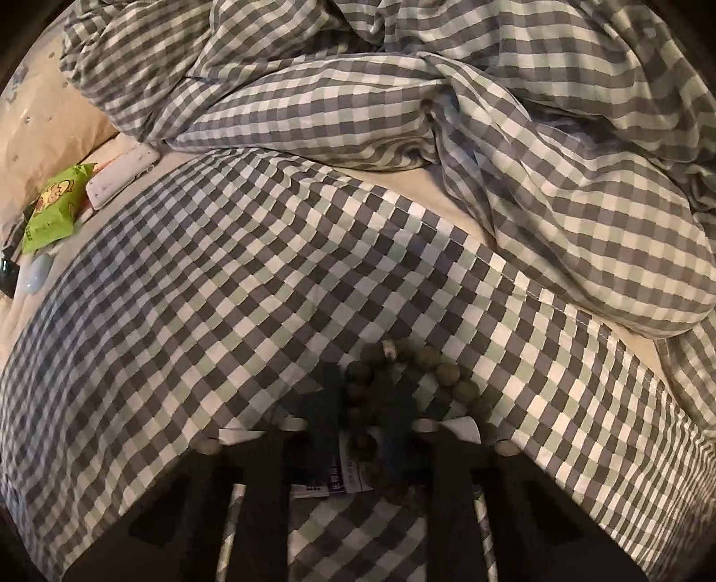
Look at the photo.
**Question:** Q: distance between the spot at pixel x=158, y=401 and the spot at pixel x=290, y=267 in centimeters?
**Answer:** approximately 10.9 centimetres

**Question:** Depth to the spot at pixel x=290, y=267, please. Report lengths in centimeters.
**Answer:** approximately 15.8 centimetres

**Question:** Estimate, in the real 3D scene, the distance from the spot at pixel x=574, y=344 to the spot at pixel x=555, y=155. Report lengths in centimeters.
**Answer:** approximately 10.8 centimetres

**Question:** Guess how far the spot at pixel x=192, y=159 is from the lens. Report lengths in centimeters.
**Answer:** approximately 20.3 centimetres

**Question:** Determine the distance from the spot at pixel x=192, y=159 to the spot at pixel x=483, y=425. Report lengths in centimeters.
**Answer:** approximately 30.0 centimetres

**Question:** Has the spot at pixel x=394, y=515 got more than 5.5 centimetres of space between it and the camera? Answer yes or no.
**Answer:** yes

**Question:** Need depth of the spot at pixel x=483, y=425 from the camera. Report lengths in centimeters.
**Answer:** approximately 10.5 centimetres

